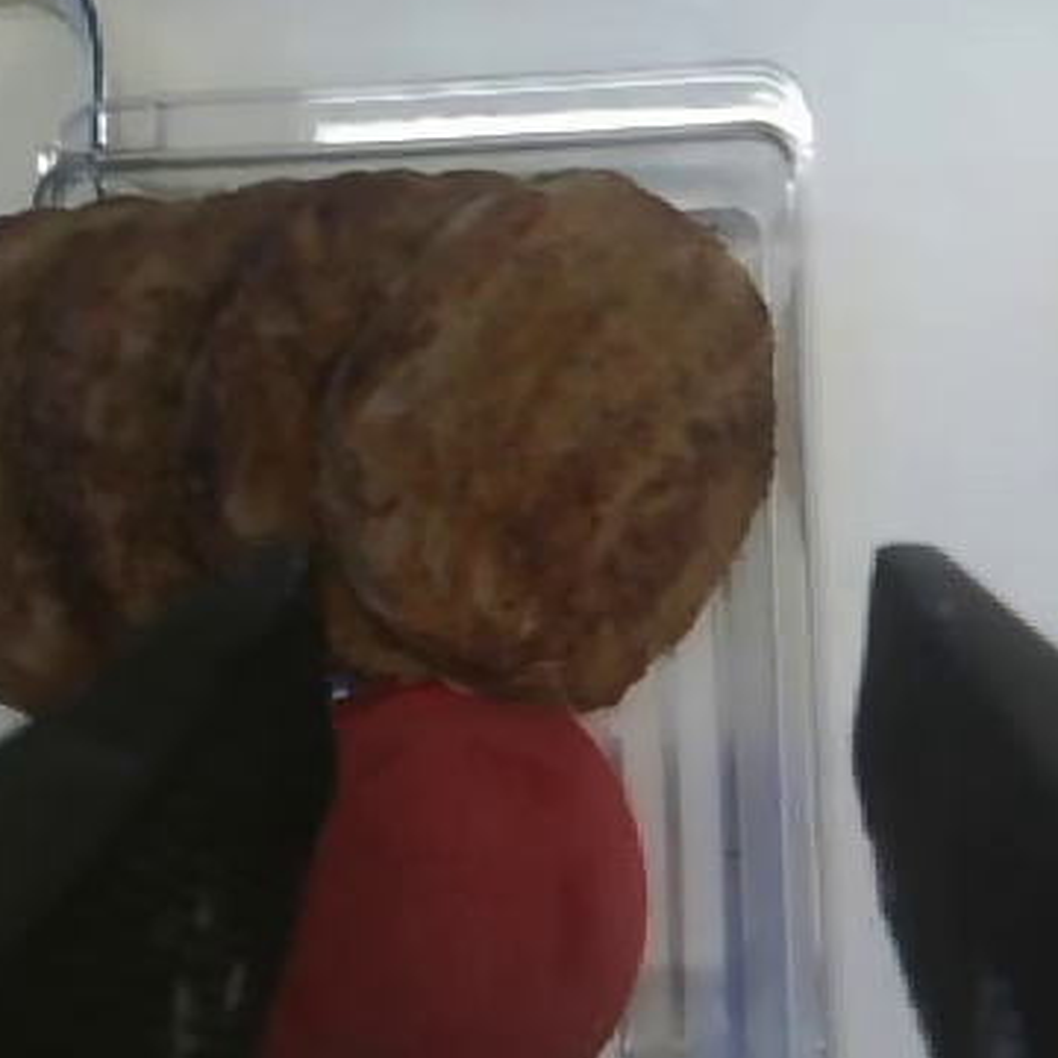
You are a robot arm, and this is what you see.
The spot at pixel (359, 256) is 6.4 centimeters above the table.
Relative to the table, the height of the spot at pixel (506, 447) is 5.0 centimeters.
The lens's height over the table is 28.6 centimeters.
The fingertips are 16.3 centimeters off the table.
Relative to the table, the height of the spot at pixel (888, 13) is 0.0 centimeters.
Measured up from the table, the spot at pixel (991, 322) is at 0.0 centimeters.
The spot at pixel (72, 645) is 6.4 centimeters above the table.
